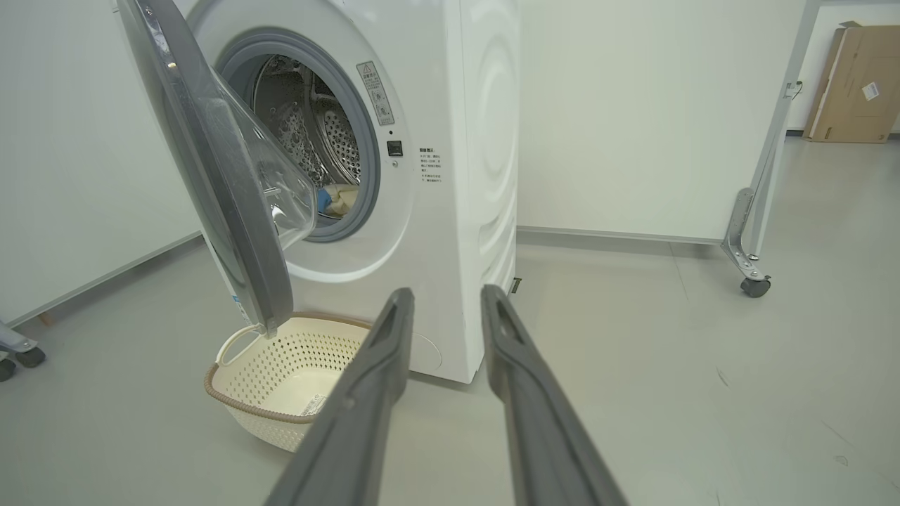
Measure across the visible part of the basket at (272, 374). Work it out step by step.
Physical size ~ 23.6 cm
Edge pixels: (241, 425), (311, 313)
Apparent size = sqrt((311 - 241)**2 + (425 - 313)**2) = 132 px
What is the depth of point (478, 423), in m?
0.621
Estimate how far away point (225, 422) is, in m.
0.664
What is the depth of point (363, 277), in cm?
62.8
